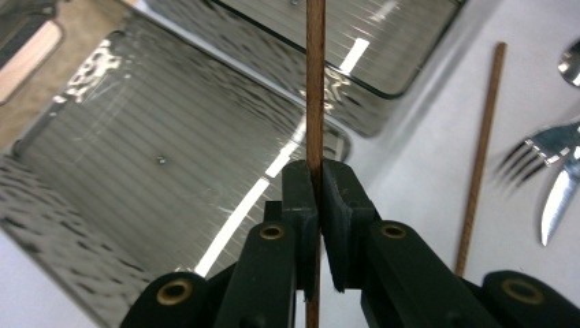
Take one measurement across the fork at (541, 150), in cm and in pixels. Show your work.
Physical size: about 2.4 cm
Edge pixels: (532, 135), (550, 164)
Size in the image = sqrt((550 - 532)^2 + (164 - 135)^2) = 34 px
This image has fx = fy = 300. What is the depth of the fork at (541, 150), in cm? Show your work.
Distance = focal length * physical size / size in the image = 300 * 2.4 / 34 = 21.2 cm
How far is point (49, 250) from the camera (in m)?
0.175
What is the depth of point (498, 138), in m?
0.224
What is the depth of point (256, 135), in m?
0.245
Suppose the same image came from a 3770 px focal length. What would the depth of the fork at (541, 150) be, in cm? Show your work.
Distance = focal length * physical size / size in the image = 3770 * 2.4 / 34 = 266.1 cm
